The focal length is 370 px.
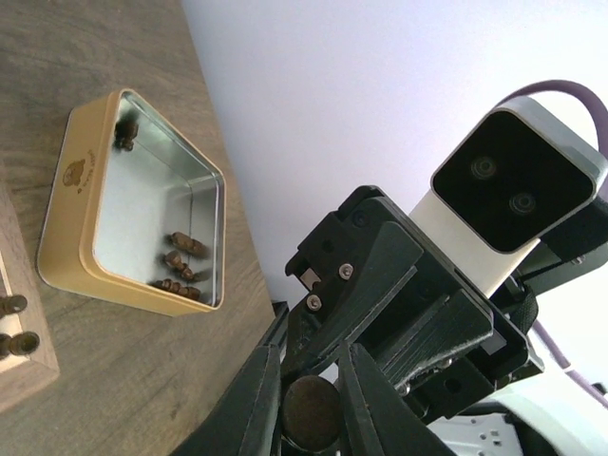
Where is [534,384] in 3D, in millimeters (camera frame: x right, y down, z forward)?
(173, 117, 280)

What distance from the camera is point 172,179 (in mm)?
468

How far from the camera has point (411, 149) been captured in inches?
24.73

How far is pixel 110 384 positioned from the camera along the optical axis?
327mm

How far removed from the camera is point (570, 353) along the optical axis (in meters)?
0.67

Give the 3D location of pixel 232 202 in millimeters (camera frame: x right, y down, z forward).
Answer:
(-126, -47, 623)

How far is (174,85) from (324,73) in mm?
247

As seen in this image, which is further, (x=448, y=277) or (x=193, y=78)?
(x=193, y=78)

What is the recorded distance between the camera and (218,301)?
1.386ft

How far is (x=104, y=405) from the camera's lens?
31.6 cm

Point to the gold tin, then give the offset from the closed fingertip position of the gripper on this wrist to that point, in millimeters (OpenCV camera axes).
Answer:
[66,200], offset (-196, -59, 205)

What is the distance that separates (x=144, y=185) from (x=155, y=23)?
0.26 m

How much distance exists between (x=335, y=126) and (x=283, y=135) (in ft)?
0.31

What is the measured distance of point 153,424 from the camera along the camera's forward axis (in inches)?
14.31

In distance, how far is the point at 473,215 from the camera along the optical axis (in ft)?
0.48

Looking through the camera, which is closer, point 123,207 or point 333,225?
point 333,225

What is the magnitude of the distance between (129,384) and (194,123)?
0.37m
